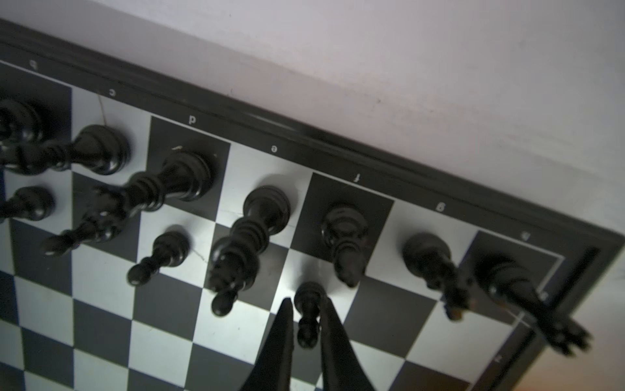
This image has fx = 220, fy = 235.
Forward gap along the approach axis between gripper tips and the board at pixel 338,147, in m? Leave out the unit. 0.021
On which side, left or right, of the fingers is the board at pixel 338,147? right
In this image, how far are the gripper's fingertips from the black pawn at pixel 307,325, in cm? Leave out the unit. 0.8
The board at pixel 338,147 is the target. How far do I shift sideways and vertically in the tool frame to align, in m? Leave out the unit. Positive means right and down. (0.014, -0.061)
